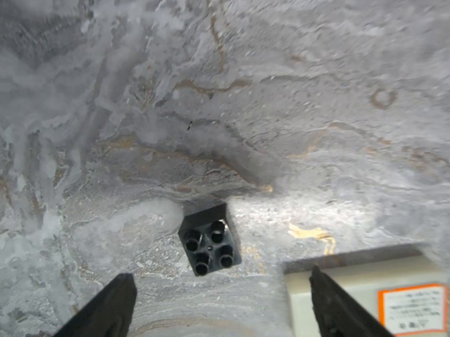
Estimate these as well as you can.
Counting only the direction the gripper points, the orange label is ahead of the jaw tips by 0.9 inches.
The lateral and vertical move bringing the gripper in line with the orange label is 4.9 inches to the right and 2.1 inches down.
